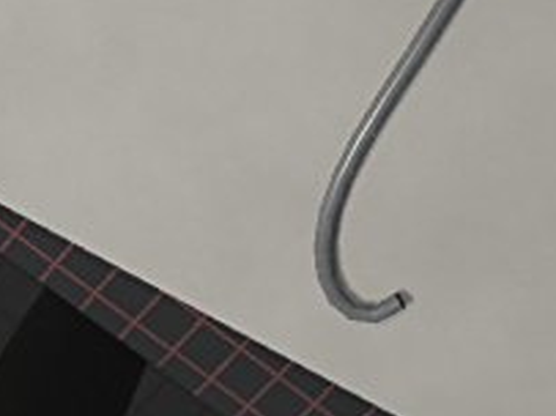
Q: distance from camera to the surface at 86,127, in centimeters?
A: 38.5
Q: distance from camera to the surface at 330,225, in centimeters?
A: 38.3
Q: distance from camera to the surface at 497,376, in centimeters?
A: 40.8
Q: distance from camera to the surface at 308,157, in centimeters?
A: 38.0
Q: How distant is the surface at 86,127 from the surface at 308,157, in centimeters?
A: 7.7
